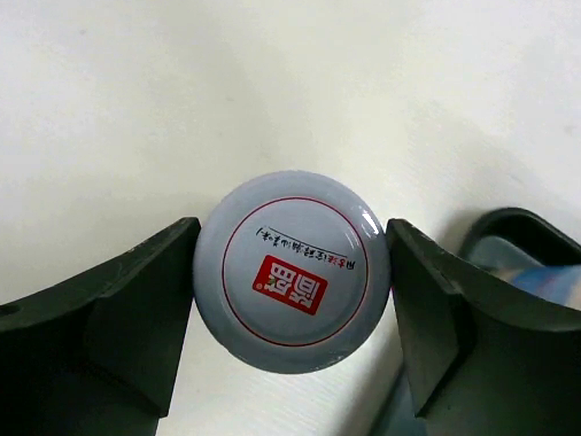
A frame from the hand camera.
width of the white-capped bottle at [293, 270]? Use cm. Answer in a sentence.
The breadth of the white-capped bottle at [293, 270] is about 5.6 centimetres.
